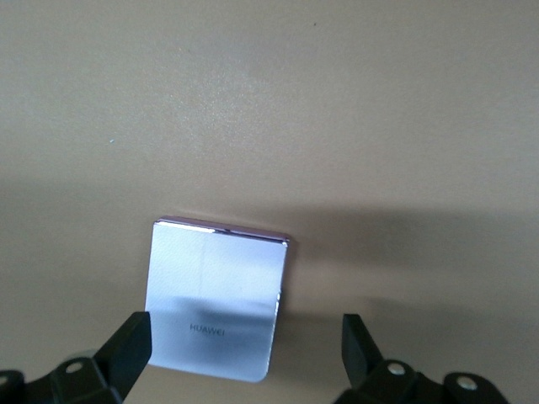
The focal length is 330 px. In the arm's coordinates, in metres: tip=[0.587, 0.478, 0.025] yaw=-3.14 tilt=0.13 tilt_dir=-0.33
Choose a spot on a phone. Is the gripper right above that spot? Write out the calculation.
Phone: pixel (216, 273)
Where the gripper would land: (254, 310)
Gap right in the image ≈ -0.021 m
Gap up in the image ≈ 0.021 m
Image right, in the arm's axes = (cos(yaw), sin(yaw)) = (cos(-3.14), sin(-3.14)) = (-1.000, -0.002)
Image up, in the arm's axes = (-sin(yaw), cos(yaw)) = (0.002, -1.000)
Move = gap right × image right + gap up × image up = -0.021 × (-1.000, -0.002) + 0.021 × (0.002, -1.000) = (0.021, -0.021) m
Goal = tip + move = (0.587, 0.478) + (0.021, -0.021) = (0.608, 0.457) m
Length of the move = √(0.021² + (-0.021)²) = 0.030 m
Lined up (within 0.02 m)? 0.030 ≥ 0.02, so no
